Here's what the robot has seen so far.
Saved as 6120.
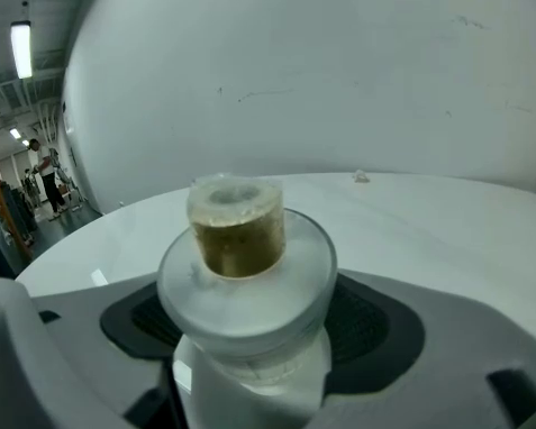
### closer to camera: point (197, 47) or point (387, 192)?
Point (387, 192).

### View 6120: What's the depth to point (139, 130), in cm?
58.9 centimetres.

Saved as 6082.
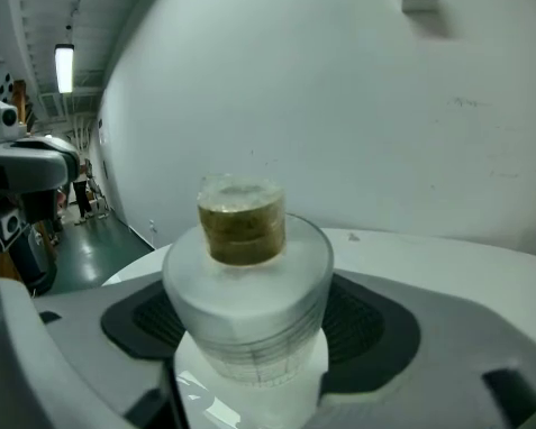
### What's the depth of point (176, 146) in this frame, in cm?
77.4 centimetres.

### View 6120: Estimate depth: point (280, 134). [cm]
36.2 centimetres.

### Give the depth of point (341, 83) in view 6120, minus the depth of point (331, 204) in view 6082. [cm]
-20.6 centimetres.

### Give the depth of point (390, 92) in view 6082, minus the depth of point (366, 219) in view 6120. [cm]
7.6 centimetres.

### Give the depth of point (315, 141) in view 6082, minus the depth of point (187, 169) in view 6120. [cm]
-13.7 centimetres.

